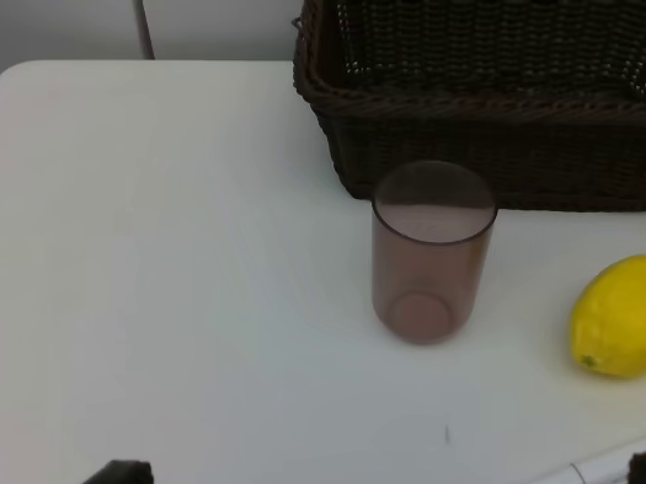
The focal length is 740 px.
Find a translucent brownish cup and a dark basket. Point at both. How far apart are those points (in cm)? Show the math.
Translucent brownish cup: pixel (433, 209), depth ≈ 39.8 cm
Dark basket: pixel (585, 105), depth ≈ 44.9 cm
Gap across the image ≈ 11.7 cm
Depth gap = 44.9 - 39.8 = 5.1 cm
Distance = sqrt(gap across the image^2 + depth gap^2) = sqrt(11.7^2 + 5.1^2) = 12.8 cm
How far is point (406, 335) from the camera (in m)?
0.449
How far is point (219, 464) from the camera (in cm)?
40.1
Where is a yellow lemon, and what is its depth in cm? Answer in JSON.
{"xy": [639, 307], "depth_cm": 41.0}
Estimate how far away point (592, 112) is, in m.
0.445
